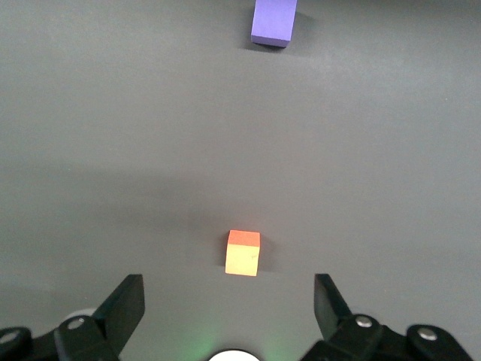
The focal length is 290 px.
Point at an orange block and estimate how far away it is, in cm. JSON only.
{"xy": [243, 253], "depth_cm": 53.9}
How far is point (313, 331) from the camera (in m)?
0.641
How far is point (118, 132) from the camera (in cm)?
54.7
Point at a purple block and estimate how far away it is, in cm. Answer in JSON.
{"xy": [272, 21], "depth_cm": 44.1}
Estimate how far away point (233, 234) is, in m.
0.573
